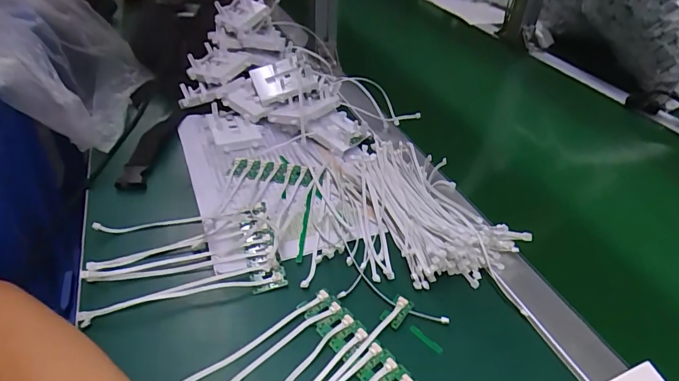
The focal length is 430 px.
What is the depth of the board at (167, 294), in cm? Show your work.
Edges: (77, 319), (283, 275)
Physical size ≈ 17.8 cm
Size in the image = sqrt((283 - 77)^2 + (319 - 275)^2) = 211 px
Distance from the camera = focal length * physical size / size in the image = 430 * 17.8 / 211 = 36.3 cm
